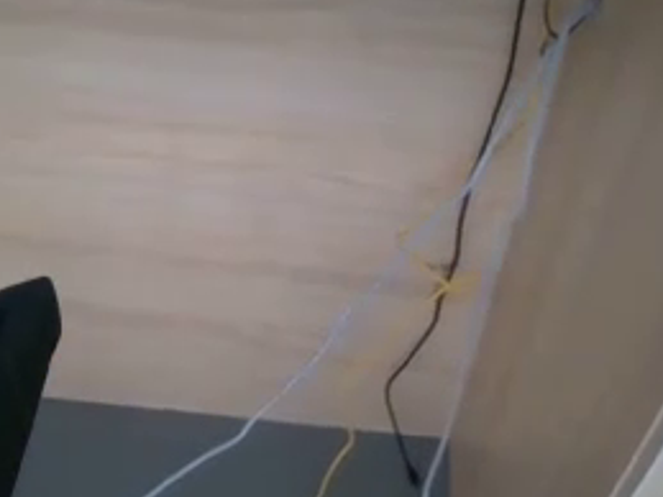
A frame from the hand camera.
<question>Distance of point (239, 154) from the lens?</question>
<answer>Approximately 0.977 metres.</answer>
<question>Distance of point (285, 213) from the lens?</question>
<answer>Approximately 1.022 metres.</answer>
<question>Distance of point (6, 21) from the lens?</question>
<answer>Approximately 0.896 metres.</answer>
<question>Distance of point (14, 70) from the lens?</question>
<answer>Approximately 0.931 metres.</answer>
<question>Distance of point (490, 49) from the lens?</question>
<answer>Approximately 0.874 metres.</answer>
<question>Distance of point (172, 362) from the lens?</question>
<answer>Approximately 1.200 metres.</answer>
